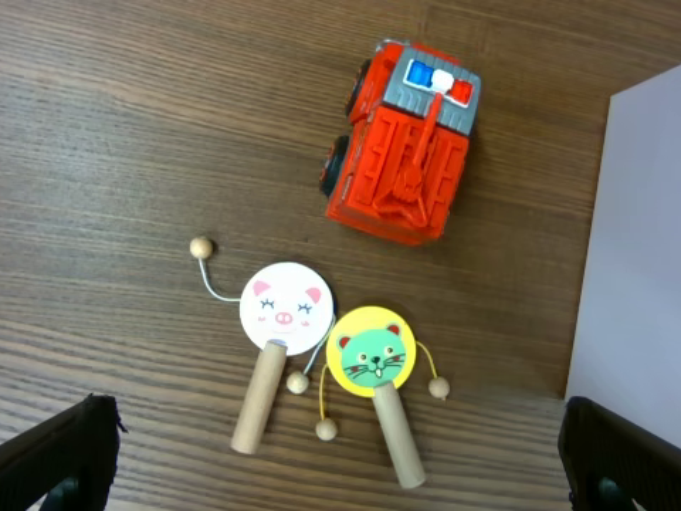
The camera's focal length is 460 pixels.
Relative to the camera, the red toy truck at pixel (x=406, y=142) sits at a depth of 19.5 centimetres.
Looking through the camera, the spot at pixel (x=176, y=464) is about 24.9 centimetres away.
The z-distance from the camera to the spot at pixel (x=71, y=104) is 24.3 centimetres.
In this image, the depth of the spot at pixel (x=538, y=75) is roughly 27.7 centimetres.
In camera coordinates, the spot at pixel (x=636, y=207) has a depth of 24.6 centimetres.
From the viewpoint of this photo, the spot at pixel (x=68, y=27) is 24.3 centimetres away.
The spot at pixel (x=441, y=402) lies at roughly 26.7 centimetres from the camera.
